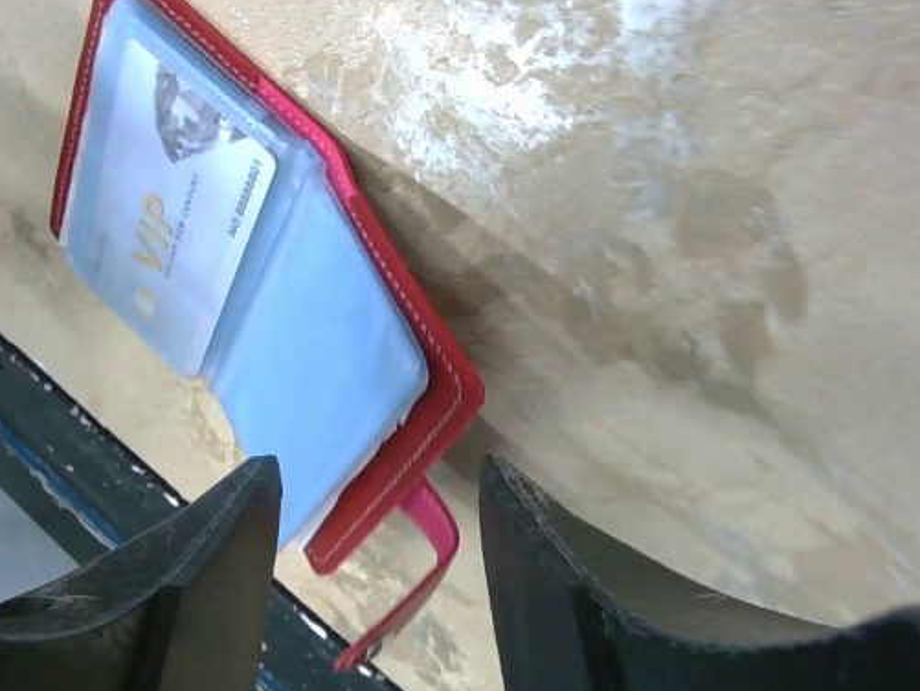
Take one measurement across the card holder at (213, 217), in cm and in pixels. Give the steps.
Real span ≈ 18.5 cm
Edges: (87, 30), (447, 568)
Span in the image = √((447 − 87)² + (568 − 30)²) = 647 px
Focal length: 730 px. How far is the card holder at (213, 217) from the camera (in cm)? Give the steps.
Depth = focal length × real span ÷ span in the image = 730 × 18.5 ÷ 647 = 20.9 cm
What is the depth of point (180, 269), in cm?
21.1
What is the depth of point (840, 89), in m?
0.116
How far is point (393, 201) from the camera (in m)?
0.175
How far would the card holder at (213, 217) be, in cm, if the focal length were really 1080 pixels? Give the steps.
Depth = focal length × real span ÷ span in the image = 1080 × 18.5 ÷ 647 = 30.9 cm
